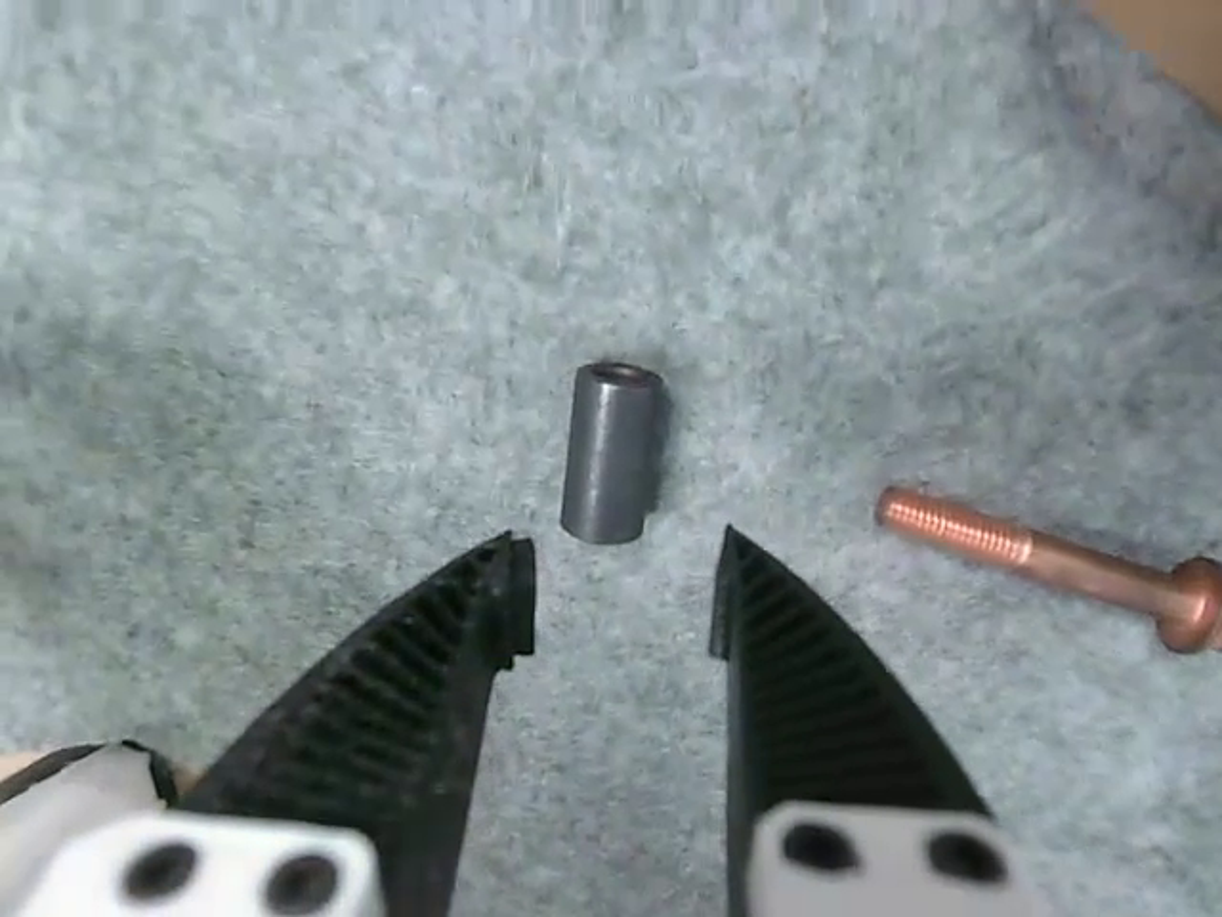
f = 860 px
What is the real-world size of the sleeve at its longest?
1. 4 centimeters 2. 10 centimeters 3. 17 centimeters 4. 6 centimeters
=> 1
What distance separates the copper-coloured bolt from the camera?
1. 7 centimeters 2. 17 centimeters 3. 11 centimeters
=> 2
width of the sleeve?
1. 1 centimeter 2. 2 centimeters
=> 2
